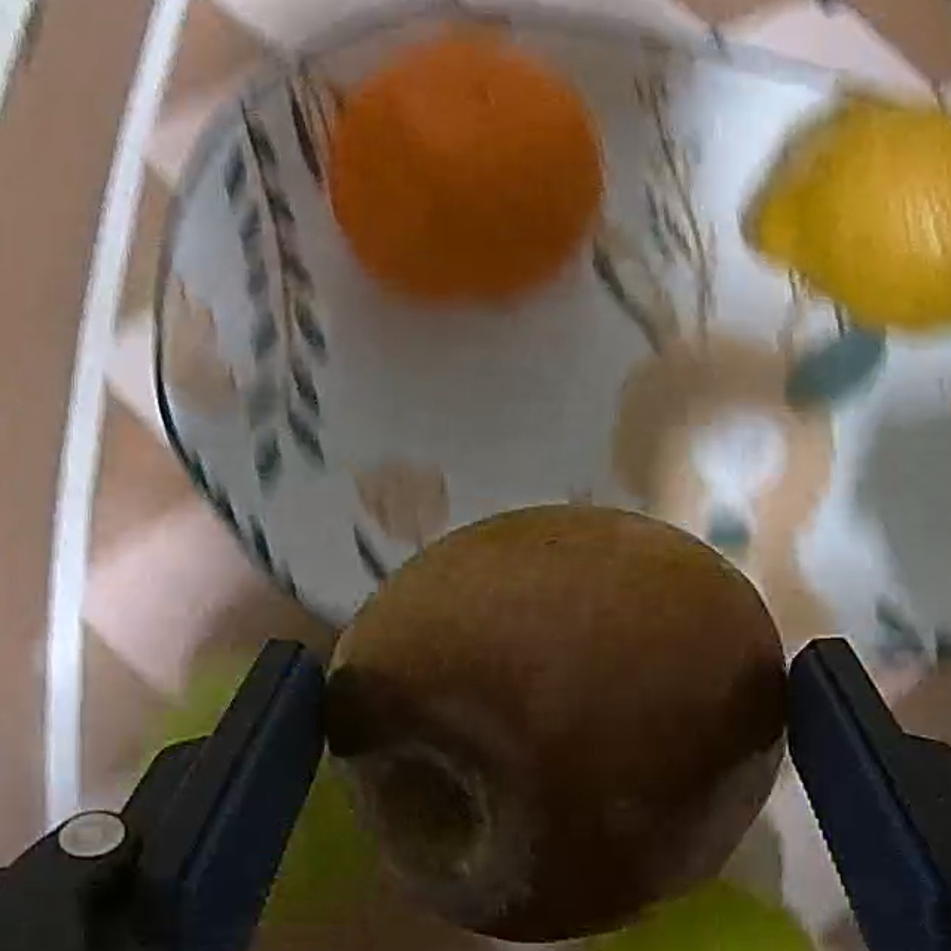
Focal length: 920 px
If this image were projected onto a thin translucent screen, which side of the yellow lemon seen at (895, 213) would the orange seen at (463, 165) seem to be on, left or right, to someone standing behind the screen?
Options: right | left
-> right
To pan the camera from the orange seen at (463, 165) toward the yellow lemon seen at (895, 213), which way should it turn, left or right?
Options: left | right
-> right
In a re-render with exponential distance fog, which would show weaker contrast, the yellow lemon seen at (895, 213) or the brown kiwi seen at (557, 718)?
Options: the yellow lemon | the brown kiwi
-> the yellow lemon
